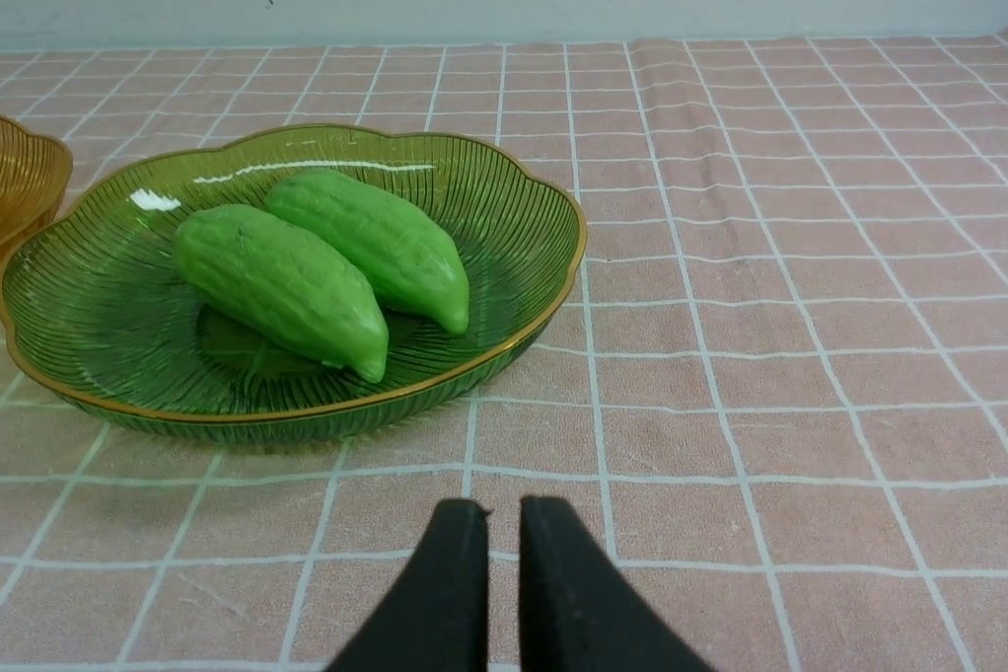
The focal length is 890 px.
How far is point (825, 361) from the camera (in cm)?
37.7
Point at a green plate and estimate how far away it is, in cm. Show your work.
Location: (120, 339)
Endpoints: (10, 352), (583, 219)
Size in the image = sqrt((583 - 10)**2 + (352 - 219)**2) = 588 px
Actual size ~ 23.7 cm
Depth = focal length * actual size / size in the image = 890 * 23.7 / 588 = 35.9 cm
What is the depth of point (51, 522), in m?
0.314
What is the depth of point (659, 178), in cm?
52.7
